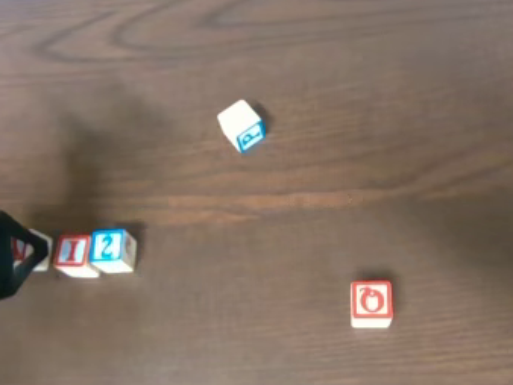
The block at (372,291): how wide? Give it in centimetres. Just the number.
3.1

